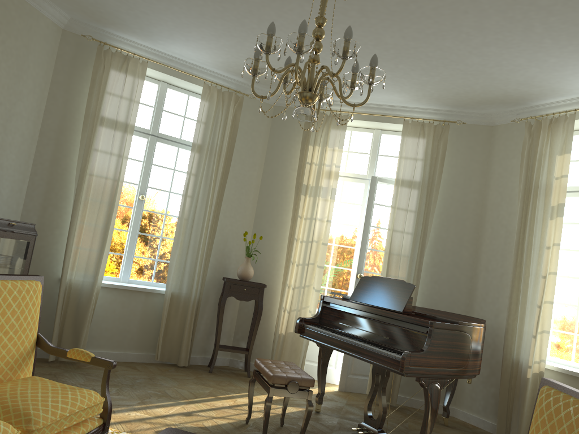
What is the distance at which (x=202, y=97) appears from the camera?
606 centimetres

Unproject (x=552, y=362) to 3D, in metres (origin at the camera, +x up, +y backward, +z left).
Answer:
(-1.52, -5.25, -2.76)

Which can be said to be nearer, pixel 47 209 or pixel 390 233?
pixel 47 209

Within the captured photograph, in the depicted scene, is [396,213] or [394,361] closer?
[394,361]

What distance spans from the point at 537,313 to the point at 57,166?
5.16 metres

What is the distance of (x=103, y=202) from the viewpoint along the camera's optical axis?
17.8ft

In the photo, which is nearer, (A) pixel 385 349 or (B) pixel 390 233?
(A) pixel 385 349

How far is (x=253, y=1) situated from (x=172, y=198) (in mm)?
2848

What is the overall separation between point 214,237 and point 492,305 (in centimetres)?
333

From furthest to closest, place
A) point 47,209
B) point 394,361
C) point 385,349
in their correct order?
point 47,209, point 385,349, point 394,361

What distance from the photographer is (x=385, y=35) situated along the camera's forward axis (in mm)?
4565

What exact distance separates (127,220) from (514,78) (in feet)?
15.0

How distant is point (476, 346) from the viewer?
163 inches

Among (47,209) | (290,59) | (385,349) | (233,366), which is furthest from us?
(233,366)

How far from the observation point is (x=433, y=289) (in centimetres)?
603

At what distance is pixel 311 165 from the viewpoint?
6.39 metres

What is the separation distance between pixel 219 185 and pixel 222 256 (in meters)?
0.92

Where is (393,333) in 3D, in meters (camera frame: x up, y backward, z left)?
(-0.98, -4.20, -0.87)

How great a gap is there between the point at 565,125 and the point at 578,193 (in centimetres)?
78

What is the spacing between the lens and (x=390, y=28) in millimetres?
4429

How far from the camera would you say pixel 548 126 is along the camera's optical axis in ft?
17.4

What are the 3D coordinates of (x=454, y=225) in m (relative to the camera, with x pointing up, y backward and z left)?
(-0.10, -6.08, -2.01)

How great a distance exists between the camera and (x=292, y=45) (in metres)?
2.25
